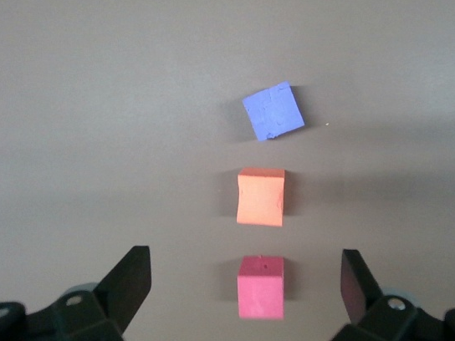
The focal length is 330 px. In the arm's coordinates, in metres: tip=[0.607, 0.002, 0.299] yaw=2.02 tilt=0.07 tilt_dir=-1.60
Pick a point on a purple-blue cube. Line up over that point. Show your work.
Purple-blue cube: at (274, 110)
Where the gripper would land: (271, 183)
Offset right in the picture ~ 0.006 m
Offset up in the picture ~ 0.090 m
Picture right, in the arm's axes = (cos(yaw), sin(yaw)) = (cos(2.02), sin(2.02)) = (-0.434, 0.901)
Picture up, in the arm's axes = (-sin(yaw), cos(yaw)) = (-0.901, -0.434)
Move = offset right * picture right + offset up * picture up = 0.006 * (-0.434, 0.901) + 0.090 * (-0.901, -0.434) = (-0.084, -0.034) m
Target = tip + move = (0.607, 0.002) + (-0.084, -0.034) = (0.523, -0.032) m
Length of the move = sqrt((-0.084)**2 + (-0.034)**2) = 0.091 m
Lined up before moving (within 0.02 m)? 0.091 >= 0.02, so no
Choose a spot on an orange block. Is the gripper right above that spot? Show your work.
Orange block: at (260, 197)
Where the gripper would land: (271, 183)
Offset right in the picture ~ -0.014 m
Offset up in the picture ~ -0.018 m
Picture right, in the arm's axes = (cos(yaw), sin(yaw)) = (cos(2.02), sin(2.02)) = (-0.434, 0.901)
Picture up, in the arm's axes = (-sin(yaw), cos(yaw)) = (-0.901, -0.434)
Move = offset right * picture right + offset up * picture up = -0.014 * (-0.434, 0.901) + (-0.018) * (-0.901, -0.434) = (0.022, -0.005) m
Target = tip + move = (0.607, 0.002) + (0.022, -0.005) = (0.629, -0.003) m
Length of the move = sqrt(0.022**2 + (-0.005)**2) = 0.023 m
Lined up (within 0.02 m)? 0.023 >= 0.02, so no
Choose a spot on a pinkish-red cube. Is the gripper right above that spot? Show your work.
Pinkish-red cube: at (260, 287)
Where the gripper would land: (271, 183)
Offset right in the picture ~ -0.017 m
Offset up in the picture ~ -0.138 m
Picture right, in the arm's axes = (cos(yaw), sin(yaw)) = (cos(2.02), sin(2.02)) = (-0.434, 0.901)
Picture up, in the arm's axes = (-sin(yaw), cos(yaw)) = (-0.901, -0.434)
Move = offset right * picture right + offset up * picture up = -0.017 * (-0.434, 0.901) + (-0.138) * (-0.901, -0.434) = (0.132, 0.045) m
Target = tip + move = (0.607, 0.002) + (0.132, 0.045) = (0.739, 0.047) m
Length of the move = sqrt(0.132**2 + 0.045**2) = 0.139 m
Lined up (within 0.02 m)? 0.139 >= 0.02, so no
